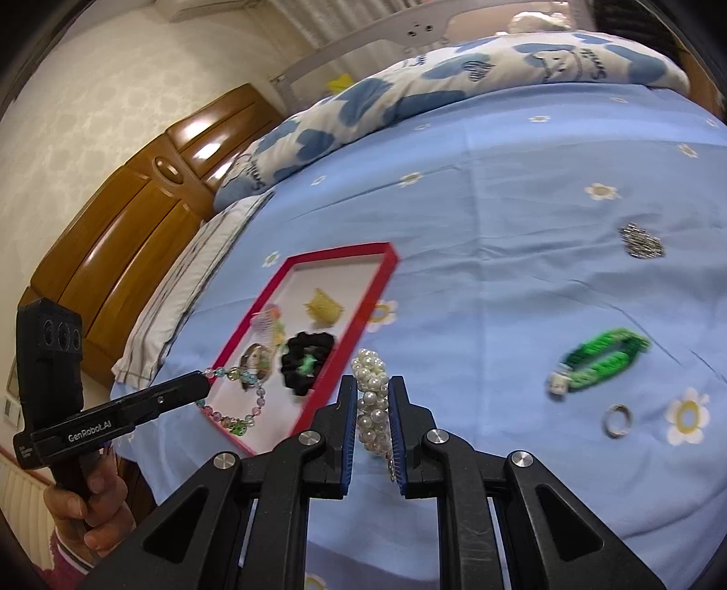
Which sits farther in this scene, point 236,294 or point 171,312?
point 171,312

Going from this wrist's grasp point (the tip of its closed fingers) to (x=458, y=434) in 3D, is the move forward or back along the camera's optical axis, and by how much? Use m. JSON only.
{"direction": "forward", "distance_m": 0.059}

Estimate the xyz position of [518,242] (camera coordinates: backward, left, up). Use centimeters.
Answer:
(-27.1, -16.5, 7.7)

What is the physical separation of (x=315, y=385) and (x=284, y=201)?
0.68m

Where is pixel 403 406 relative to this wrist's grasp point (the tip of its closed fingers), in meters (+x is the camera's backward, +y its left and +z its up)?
(0.031, -0.011, 0.002)

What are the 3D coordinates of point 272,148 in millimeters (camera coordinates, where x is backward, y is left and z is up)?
(-885, 367, 618)

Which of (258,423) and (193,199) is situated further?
(193,199)

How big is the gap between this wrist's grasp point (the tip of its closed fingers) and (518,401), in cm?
12.4

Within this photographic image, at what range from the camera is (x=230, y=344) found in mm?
380

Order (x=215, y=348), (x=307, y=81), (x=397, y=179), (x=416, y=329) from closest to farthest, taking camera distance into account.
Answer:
(x=416, y=329) < (x=215, y=348) < (x=397, y=179) < (x=307, y=81)

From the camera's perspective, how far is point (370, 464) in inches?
7.94

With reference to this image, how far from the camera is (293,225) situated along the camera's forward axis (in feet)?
1.97

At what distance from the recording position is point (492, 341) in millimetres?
221

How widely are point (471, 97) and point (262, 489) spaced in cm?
90.5

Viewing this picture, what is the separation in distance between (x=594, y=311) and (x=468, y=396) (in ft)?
0.44

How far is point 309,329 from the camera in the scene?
35.2cm

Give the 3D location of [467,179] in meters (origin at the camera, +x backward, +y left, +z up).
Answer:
(-0.386, -0.154, 0.209)

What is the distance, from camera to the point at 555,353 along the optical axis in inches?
7.25

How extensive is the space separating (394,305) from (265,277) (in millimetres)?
316

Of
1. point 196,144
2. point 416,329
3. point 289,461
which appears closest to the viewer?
point 289,461

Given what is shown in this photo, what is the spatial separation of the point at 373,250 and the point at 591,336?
0.913 feet

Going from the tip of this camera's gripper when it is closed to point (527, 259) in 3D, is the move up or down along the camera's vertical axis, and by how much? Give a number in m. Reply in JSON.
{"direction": "up", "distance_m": 0.090}

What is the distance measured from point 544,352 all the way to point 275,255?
0.52m

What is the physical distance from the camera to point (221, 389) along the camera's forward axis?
1.177 feet

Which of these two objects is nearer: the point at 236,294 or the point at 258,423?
the point at 258,423

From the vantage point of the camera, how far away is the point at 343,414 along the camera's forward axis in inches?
3.66

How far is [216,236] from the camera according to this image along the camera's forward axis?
2.465 feet
